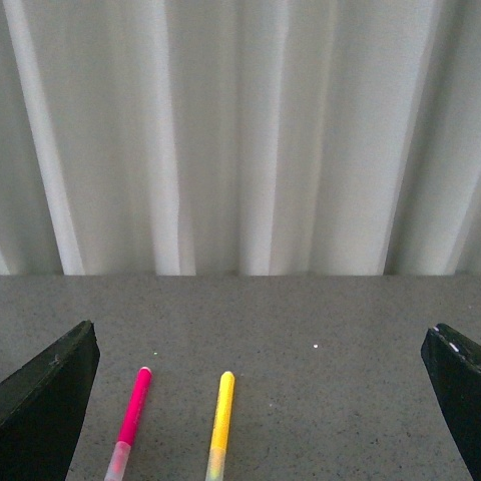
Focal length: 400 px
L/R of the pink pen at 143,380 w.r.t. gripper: Left
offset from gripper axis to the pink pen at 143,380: 0.09 m left and 0.28 m down
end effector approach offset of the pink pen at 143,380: 0.23 m
